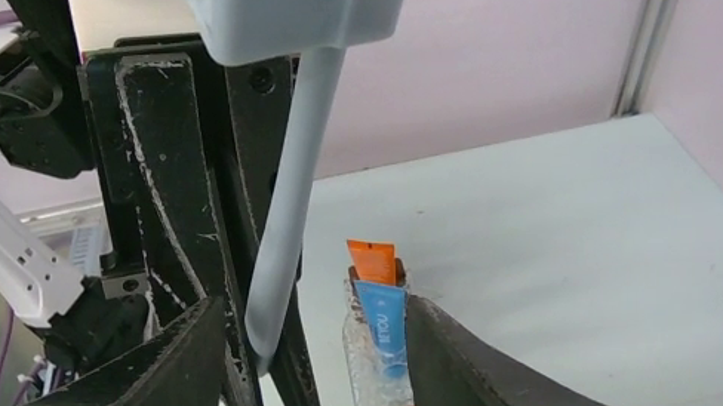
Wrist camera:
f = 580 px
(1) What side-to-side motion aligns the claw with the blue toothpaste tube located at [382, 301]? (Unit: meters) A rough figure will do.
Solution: 0.06 meters to the right.
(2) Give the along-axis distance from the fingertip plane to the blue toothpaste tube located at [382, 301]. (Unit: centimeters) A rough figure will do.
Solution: About 20 centimeters.
